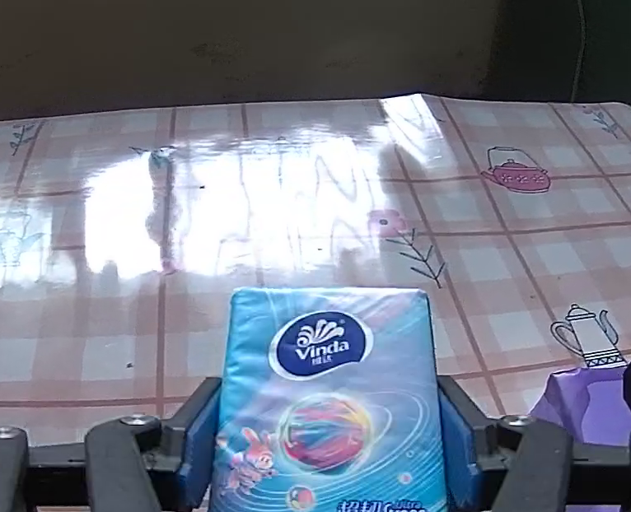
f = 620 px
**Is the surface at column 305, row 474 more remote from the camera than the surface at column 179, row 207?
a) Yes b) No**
b)

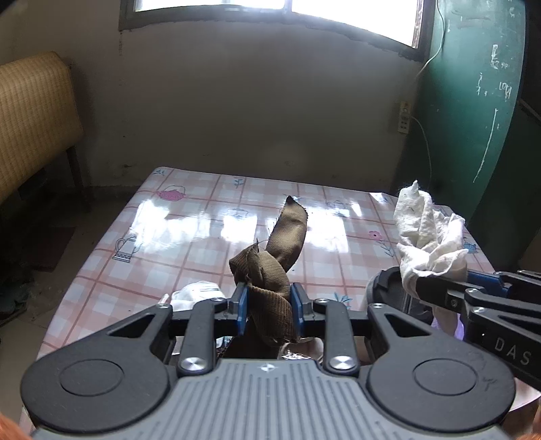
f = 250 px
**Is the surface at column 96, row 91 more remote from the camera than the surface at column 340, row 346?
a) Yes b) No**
a)

